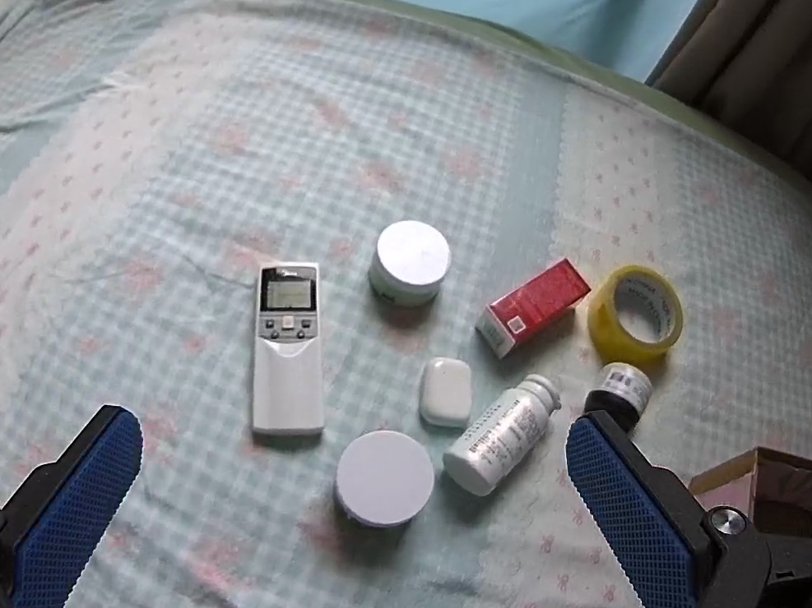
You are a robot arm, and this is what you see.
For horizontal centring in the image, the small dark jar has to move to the left.
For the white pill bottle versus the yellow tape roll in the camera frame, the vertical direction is down.
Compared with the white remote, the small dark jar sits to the right in the photo.
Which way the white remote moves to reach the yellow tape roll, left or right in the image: right.
